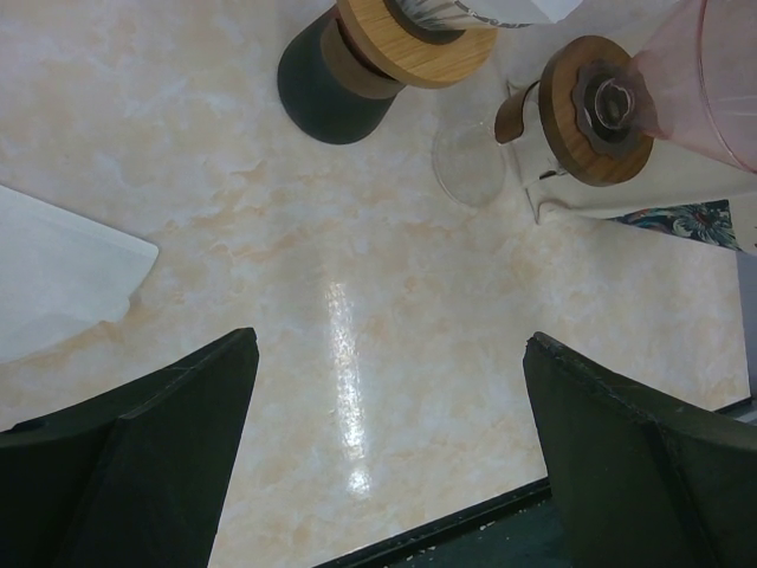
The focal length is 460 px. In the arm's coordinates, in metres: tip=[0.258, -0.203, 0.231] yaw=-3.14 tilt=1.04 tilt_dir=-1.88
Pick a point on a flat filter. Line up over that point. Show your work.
Flat filter: pixel (59, 278)
Spot straight below the gripper: (253, 335)
Offset right in the picture ~ -0.122 m
Offset up in the picture ~ 0.036 m
Picture right, in the arm's axes = (cos(yaw), sin(yaw)) = (cos(-3.14), sin(-3.14)) = (-1.000, -0.002)
Picture up, in the arm's axes = (-sin(yaw), cos(yaw)) = (0.002, -1.000)
Move = offset right * picture right + offset up * picture up = -0.122 * (-1.000, -0.002) + 0.036 * (0.002, -1.000) = (0.122, -0.036) m
Goal = tip + move = (0.258, -0.203) + (0.122, -0.036) = (0.380, -0.239) m
Length of the move = sqrt(0.122**2 + (-0.036)**2) = 0.127 m
Already lined up (within 0.02 m)? 0.127 >= 0.02, so no
